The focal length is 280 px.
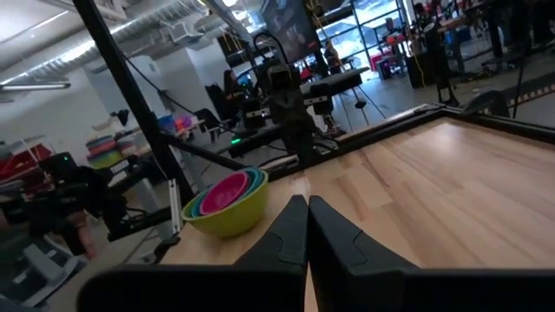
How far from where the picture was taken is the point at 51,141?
4180 millimetres

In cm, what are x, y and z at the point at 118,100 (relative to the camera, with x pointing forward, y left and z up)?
(460.4, 263.4, 92.6)

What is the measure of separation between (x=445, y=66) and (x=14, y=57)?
5.61 m

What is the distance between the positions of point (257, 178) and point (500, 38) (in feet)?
14.64

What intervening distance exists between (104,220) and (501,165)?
37.94 inches

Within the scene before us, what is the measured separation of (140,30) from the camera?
424.0 cm

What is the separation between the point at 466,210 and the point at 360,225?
0.462ft

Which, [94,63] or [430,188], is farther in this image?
[94,63]

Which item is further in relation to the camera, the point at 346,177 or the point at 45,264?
the point at 45,264

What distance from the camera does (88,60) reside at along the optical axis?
4241 mm

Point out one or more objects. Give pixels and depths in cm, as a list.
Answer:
- large yellow-green bowl (231, 216): 50.0 cm

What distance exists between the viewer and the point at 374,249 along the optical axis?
6.6 cm

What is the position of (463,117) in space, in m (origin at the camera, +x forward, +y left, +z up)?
(0.639, -0.420, 0.091)

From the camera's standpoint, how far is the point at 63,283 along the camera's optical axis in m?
1.68

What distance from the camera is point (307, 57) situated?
4.136 ft

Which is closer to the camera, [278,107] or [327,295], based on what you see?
[327,295]

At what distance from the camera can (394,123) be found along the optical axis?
0.78 m

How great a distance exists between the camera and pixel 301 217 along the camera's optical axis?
8.3 centimetres
